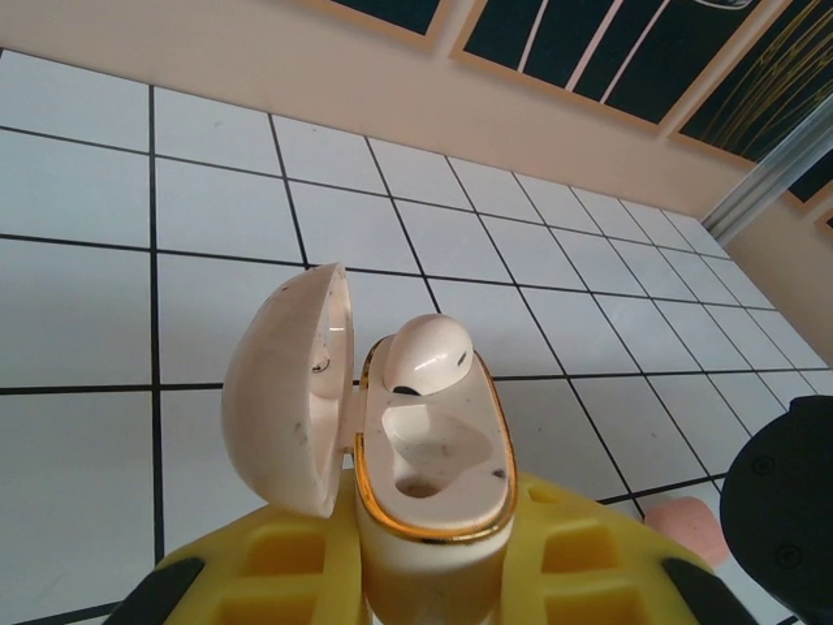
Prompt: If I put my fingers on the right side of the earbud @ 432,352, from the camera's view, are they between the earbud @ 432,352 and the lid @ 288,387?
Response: No

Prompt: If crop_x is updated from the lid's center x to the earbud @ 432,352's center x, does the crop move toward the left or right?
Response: Right

